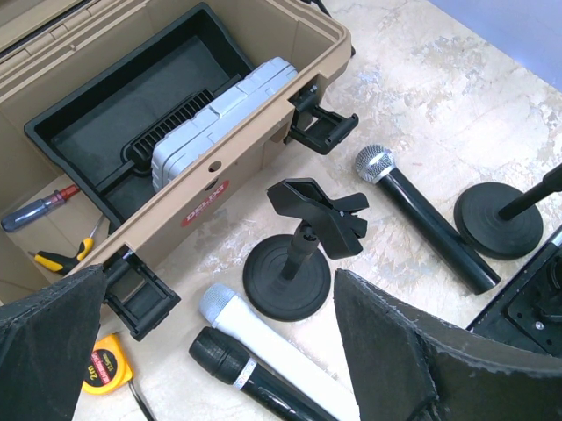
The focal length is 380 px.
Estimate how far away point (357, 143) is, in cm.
55.8
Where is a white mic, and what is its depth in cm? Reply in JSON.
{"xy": [230, 316], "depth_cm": 42.1}
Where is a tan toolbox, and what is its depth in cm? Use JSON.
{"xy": [0, 57], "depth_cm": 38.8}
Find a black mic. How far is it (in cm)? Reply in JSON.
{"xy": [378, 170], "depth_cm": 49.7}
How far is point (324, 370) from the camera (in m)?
0.433
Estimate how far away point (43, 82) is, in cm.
40.6
